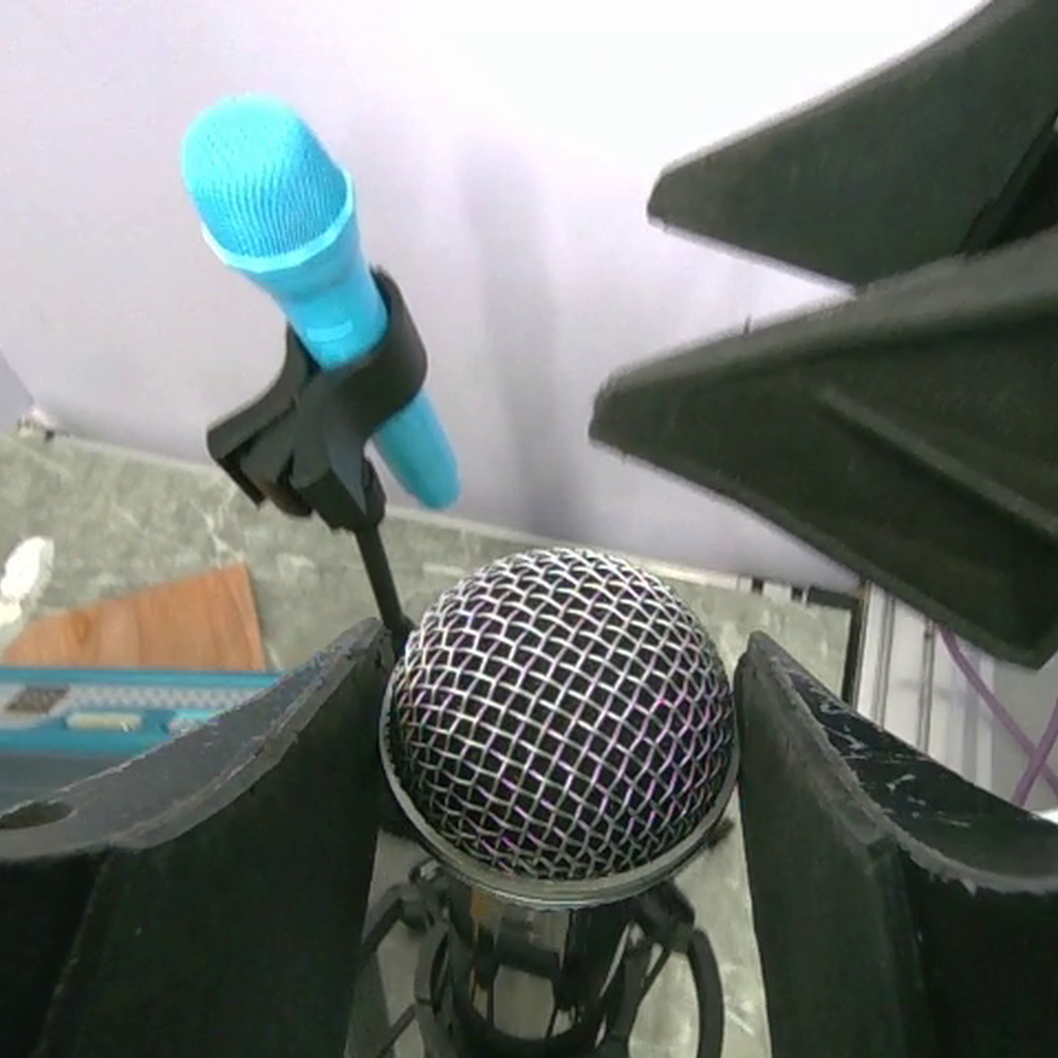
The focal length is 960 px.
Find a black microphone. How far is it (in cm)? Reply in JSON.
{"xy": [556, 739], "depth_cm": 11.9}
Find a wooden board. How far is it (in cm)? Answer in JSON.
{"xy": [175, 627], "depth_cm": 65.2}
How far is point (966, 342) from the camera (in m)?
0.131
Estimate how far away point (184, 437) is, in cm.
79.4
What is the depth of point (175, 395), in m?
0.753
